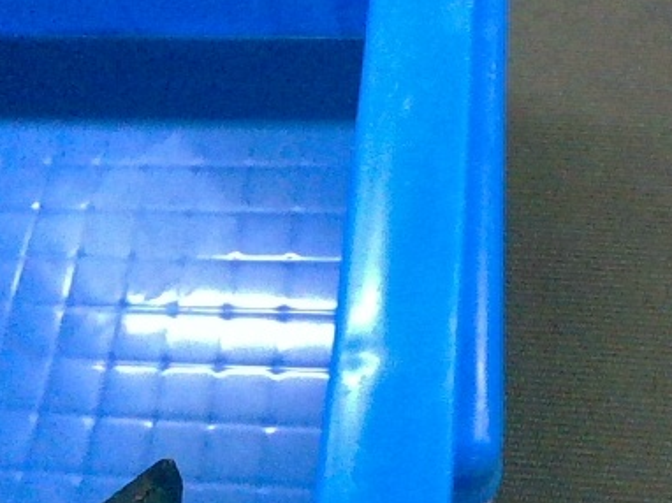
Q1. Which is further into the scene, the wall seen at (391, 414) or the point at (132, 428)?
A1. The point at (132, 428)

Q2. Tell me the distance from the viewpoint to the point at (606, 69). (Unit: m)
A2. 0.32 m

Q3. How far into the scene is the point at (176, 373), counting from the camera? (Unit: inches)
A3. 10 in

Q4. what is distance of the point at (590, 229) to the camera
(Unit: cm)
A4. 28 cm

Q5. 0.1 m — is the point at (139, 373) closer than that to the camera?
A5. No

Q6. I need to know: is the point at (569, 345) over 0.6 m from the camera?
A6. No

